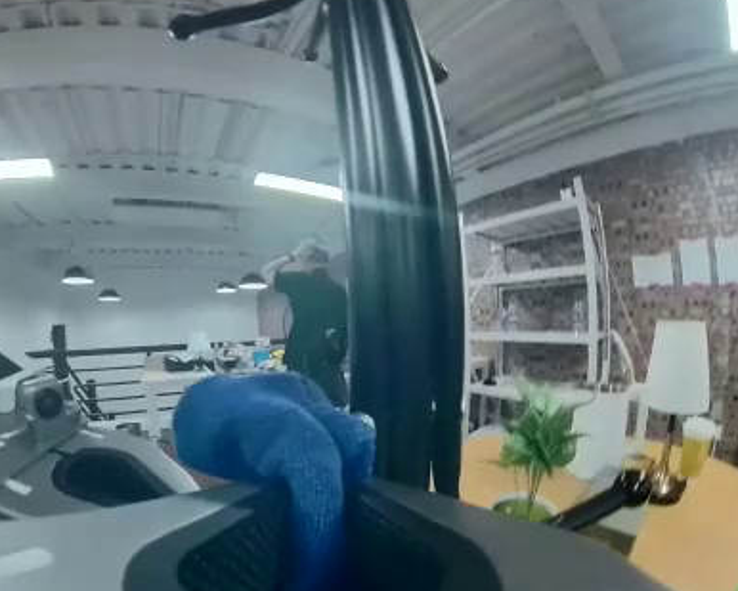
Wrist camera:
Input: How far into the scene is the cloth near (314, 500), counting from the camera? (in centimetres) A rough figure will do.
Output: 8 cm
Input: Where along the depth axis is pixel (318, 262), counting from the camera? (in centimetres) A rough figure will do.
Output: 184 cm
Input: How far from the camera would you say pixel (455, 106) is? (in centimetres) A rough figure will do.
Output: 241 cm
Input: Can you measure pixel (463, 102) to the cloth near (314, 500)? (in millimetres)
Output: 3011 mm
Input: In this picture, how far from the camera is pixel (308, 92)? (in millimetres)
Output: 1809 mm
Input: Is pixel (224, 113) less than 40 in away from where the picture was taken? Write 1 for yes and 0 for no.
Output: 0
